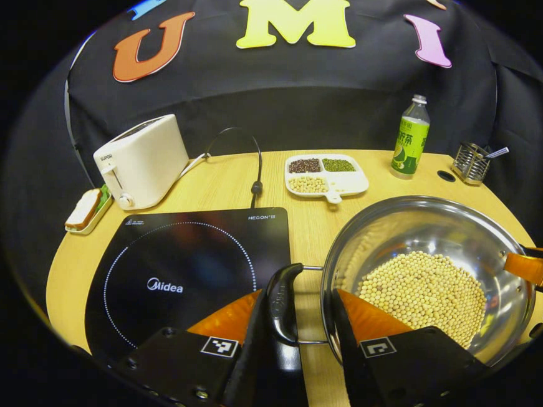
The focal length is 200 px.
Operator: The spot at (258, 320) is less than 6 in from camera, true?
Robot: Yes.
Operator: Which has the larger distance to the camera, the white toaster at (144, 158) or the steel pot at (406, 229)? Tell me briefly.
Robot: The white toaster is more distant.
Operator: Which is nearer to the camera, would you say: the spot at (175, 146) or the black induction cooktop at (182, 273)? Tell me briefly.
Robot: The nearer one is the black induction cooktop at (182, 273).
